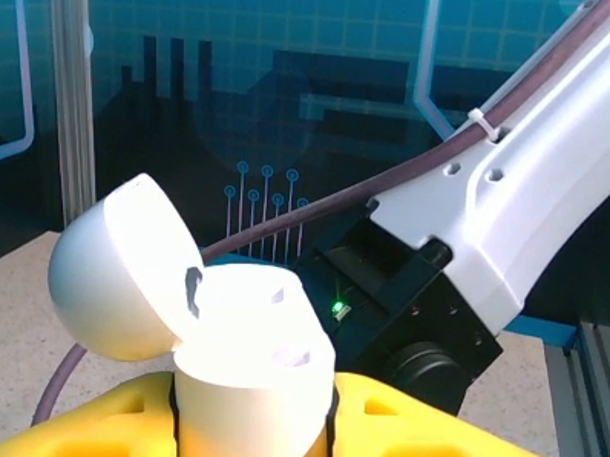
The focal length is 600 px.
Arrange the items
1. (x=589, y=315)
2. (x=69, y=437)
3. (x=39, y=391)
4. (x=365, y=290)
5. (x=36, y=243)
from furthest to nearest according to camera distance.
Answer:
(x=36, y=243), (x=589, y=315), (x=39, y=391), (x=365, y=290), (x=69, y=437)

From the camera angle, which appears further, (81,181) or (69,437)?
(81,181)

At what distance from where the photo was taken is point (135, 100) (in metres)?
0.847

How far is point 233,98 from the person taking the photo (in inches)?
31.64

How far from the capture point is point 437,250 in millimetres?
227

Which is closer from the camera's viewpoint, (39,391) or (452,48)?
(39,391)

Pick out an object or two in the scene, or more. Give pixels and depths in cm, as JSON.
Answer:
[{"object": "charging case", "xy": [244, 333], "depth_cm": 7.8}, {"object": "lid", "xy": [117, 287], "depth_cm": 7.6}]

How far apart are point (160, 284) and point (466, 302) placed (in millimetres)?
173

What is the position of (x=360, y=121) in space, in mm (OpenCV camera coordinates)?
(70, -136, 765)

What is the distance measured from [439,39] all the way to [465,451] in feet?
2.270

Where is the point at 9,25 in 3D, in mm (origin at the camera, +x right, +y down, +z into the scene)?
(-386, -266, 733)

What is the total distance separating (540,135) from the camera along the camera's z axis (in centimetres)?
23.7

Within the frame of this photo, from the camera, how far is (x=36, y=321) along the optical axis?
2.179ft

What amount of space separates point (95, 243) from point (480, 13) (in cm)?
69.2

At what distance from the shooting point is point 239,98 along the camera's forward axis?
801 millimetres

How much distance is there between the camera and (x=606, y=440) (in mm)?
581

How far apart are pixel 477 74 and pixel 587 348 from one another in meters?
0.339

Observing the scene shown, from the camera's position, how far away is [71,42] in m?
0.815
